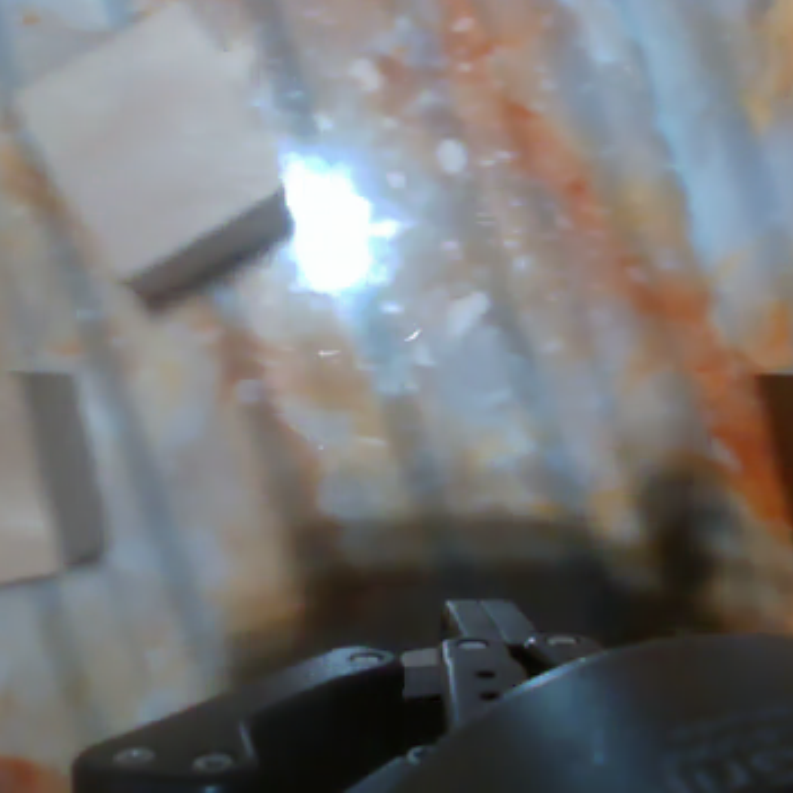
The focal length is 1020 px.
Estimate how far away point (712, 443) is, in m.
0.345
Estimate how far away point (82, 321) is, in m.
0.348
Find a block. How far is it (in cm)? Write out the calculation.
Location: (152, 138)
Endpoints: (73, 207), (250, 107)
Size in pixels = sqrt((250 - 73)^2 + (207 - 107)^2) = 203 px
True size: about 5.7 cm
Depth = focal length * true size / size in pixels = 1020 * 5.7 / 203 = 28.6 cm
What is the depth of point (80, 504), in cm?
32.2
